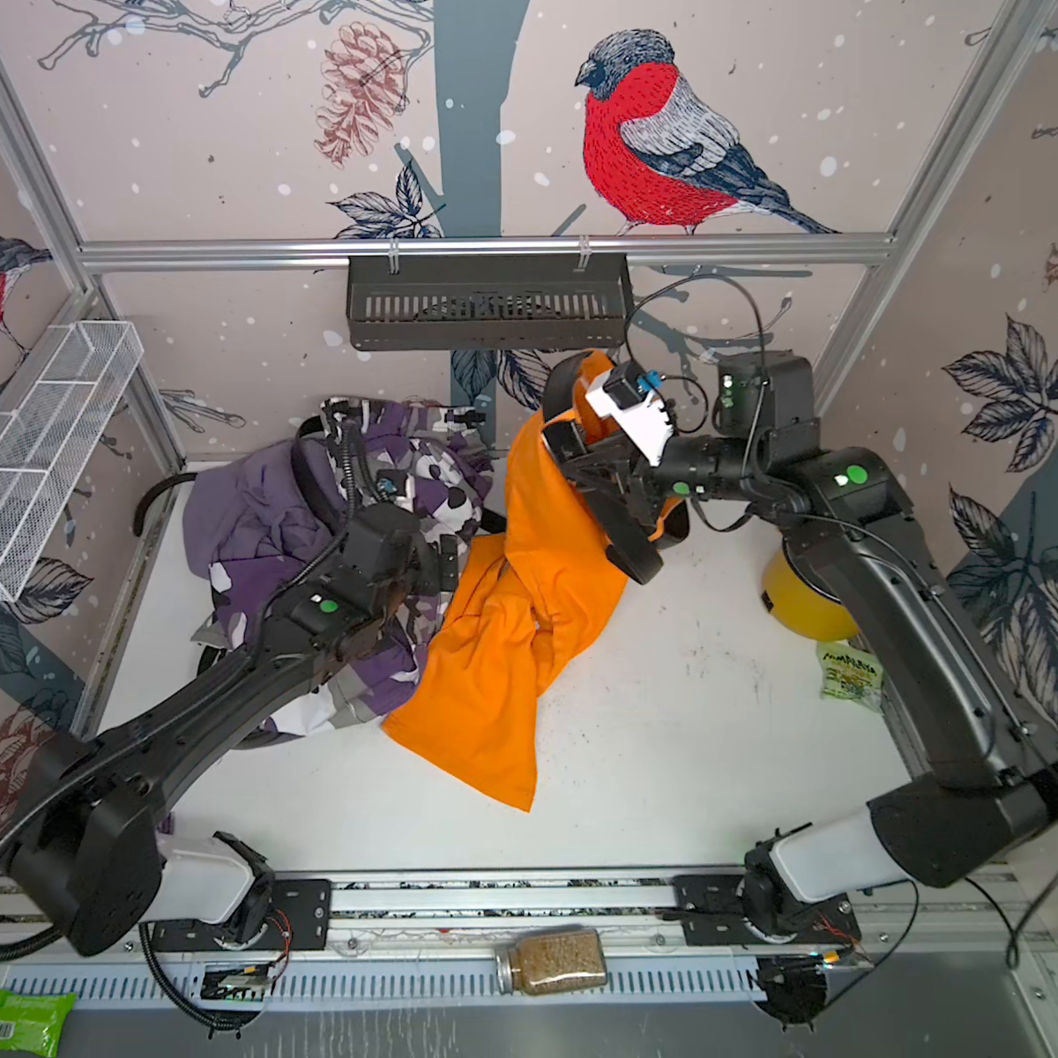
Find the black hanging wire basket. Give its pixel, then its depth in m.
(396, 302), 0.959 m
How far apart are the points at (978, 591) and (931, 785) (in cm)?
45.5
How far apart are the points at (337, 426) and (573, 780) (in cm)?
65.2
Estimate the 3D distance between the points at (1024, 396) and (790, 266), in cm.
38.7
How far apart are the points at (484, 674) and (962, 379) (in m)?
0.725
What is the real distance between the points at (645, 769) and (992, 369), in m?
0.650
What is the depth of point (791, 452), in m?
0.513
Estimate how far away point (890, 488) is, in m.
0.473
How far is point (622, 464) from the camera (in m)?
0.597
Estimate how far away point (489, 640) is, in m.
0.927
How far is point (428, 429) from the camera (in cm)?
116.4
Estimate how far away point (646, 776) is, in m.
0.855
